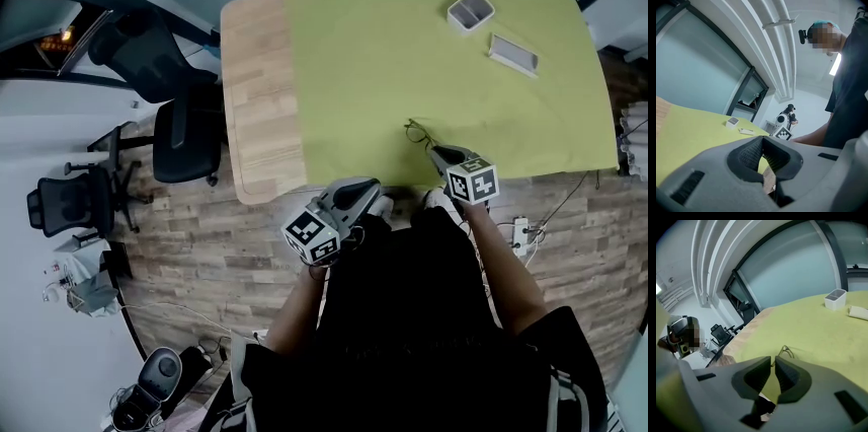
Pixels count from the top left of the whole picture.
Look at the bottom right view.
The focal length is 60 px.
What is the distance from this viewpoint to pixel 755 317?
0.818 metres

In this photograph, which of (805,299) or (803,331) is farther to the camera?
(805,299)

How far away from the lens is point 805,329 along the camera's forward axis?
0.777ft

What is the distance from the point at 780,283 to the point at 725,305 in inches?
64.73

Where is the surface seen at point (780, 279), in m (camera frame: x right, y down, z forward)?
(0.267, -0.728, 0.791)

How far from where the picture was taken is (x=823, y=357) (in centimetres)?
11.7

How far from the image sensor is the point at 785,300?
0.990 m

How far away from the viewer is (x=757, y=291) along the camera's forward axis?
120.5 centimetres

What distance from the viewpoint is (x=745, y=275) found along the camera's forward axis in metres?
1.072

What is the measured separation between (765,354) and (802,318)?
27.9 centimetres

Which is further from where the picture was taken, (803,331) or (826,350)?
(803,331)

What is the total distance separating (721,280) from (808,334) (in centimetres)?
188.1

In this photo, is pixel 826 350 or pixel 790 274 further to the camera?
pixel 790 274

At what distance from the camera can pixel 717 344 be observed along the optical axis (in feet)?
6.540

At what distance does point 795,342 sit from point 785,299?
0.961 metres

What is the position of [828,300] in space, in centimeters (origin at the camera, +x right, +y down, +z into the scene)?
(34.1, -13.5, 20.0)

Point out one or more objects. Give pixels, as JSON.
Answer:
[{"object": "glasses", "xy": [787, 350]}]

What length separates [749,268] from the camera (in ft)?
3.052
